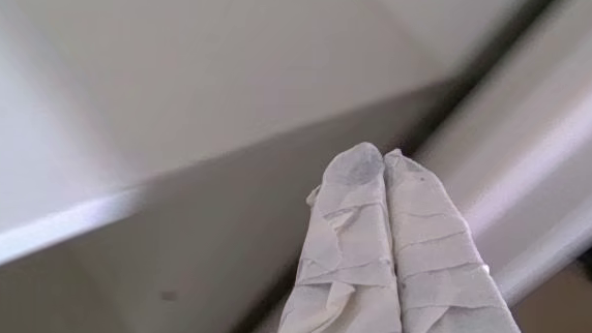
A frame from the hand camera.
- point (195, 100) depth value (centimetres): 27.5
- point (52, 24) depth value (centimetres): 25.9
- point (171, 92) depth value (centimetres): 27.1
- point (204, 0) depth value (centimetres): 32.2
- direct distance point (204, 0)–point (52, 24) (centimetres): 8.4
